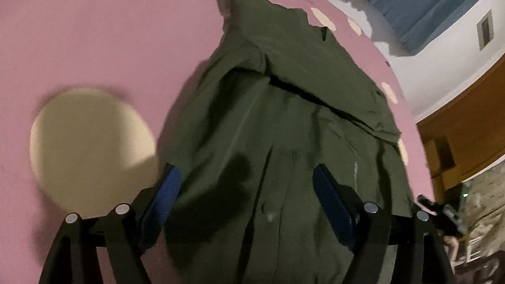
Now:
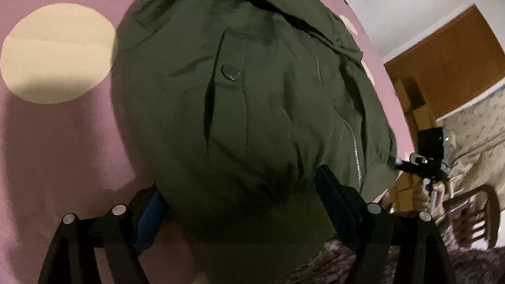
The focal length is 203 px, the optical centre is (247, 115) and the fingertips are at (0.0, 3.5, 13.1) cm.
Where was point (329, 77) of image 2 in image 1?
[366, 176]
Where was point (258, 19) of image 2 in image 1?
[305, 121]
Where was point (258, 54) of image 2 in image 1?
[301, 174]
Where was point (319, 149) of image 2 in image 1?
[337, 270]
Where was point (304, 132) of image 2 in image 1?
[326, 264]
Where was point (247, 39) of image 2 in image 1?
[292, 155]
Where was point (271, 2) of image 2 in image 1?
[319, 97]
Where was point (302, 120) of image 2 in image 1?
[328, 248]
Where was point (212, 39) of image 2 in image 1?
[257, 161]
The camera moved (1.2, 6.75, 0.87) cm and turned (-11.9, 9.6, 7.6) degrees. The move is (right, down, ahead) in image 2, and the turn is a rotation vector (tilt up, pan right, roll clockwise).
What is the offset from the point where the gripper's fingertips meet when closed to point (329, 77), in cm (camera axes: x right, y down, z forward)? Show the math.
In image 1: (366, 176)
Lens distortion: too large to triangulate
Estimated depth ≈ 28.3 cm
Right of the camera ≈ 12.5 cm
Down from the camera ≈ -5.6 cm
Offset = (right, down, depth) - fingertips = (12.5, -5.6, 28.3) - (0.0, 3.5, 13.1) = (12.5, -9.1, 15.2) cm
Between the fingers? no
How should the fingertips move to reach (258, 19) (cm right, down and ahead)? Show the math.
In image 1: (305, 121)
Lens distortion: too large to triangulate
Estimated depth ≈ 22.0 cm
Right of the camera ≈ 1.3 cm
Down from the camera ≈ -11.3 cm
Offset = (right, down, depth) - fingertips = (1.3, -11.3, 22.0) - (0.0, 3.5, 13.1) = (1.3, -14.8, 8.9) cm
Between the fingers? no
